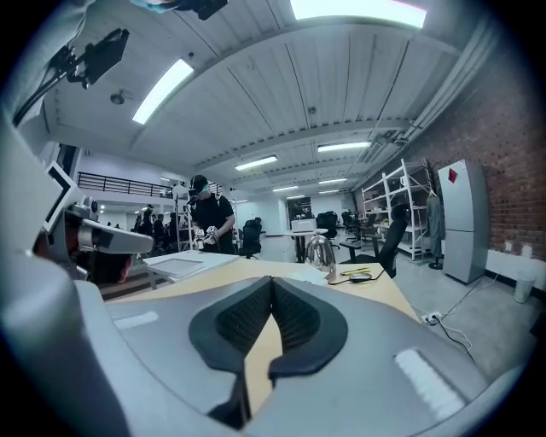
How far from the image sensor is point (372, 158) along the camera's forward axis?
3.038 m

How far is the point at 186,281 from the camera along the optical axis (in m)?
0.594

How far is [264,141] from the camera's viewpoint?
2.669m

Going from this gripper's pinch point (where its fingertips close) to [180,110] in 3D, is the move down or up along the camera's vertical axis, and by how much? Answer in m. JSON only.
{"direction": "up", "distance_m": 1.669}

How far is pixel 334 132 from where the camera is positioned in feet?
7.125

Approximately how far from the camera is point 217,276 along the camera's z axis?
2.199 feet

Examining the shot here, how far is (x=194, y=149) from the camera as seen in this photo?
261.5 centimetres

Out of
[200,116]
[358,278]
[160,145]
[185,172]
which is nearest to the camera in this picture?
[358,278]

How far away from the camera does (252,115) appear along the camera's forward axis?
1.899 m

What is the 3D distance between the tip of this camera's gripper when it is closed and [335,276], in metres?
0.586

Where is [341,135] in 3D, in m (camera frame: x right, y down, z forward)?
(1.546, -1.778, 2.494)

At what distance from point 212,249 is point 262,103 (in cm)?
220.9

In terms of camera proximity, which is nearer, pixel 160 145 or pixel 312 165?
pixel 160 145

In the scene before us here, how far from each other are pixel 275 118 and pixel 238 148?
4.125ft

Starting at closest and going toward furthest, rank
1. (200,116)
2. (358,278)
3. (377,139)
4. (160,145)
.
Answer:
1. (358,278)
2. (200,116)
3. (160,145)
4. (377,139)

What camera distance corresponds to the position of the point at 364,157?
10.490 feet

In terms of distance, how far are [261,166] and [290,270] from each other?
391.2 cm

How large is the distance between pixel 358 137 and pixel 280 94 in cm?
222.5

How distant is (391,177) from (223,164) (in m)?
4.552

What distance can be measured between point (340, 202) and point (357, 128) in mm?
3319

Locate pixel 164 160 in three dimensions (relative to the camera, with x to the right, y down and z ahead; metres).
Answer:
(-2.763, -1.340, 2.545)

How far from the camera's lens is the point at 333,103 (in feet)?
5.363

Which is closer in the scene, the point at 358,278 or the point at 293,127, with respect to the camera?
the point at 358,278

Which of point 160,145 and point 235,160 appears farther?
point 235,160

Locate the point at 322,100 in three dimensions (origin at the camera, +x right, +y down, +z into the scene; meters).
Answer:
(0.762, -1.788, 1.590)

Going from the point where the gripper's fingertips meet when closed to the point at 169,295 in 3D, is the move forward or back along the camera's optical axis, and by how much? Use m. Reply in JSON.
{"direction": "forward", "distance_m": 0.321}

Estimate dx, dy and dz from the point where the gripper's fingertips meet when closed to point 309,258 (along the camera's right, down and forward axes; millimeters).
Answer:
(174, 159, 473)
